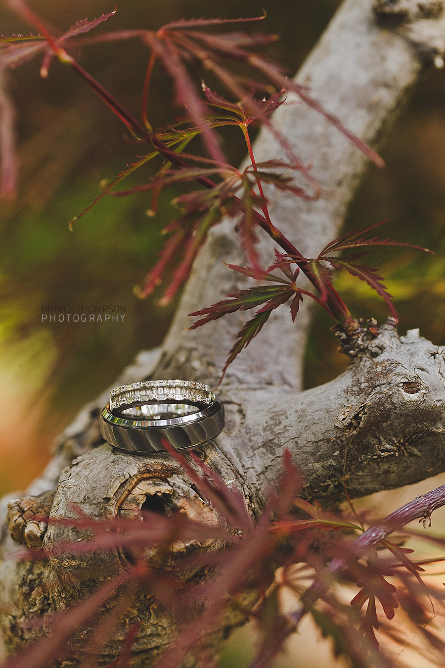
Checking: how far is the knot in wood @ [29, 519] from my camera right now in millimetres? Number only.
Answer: 114
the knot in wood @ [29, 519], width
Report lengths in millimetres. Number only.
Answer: 9
